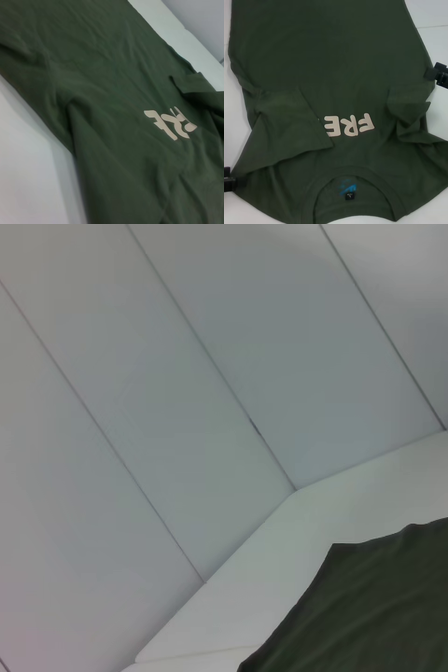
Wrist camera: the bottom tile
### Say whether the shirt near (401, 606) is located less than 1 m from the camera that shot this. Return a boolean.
true

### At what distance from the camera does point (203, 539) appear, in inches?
I'd estimate 44.2 in.

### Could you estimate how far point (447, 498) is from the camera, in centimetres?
It's roughly 76.7 cm from the lens.

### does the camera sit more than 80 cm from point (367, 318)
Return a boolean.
true

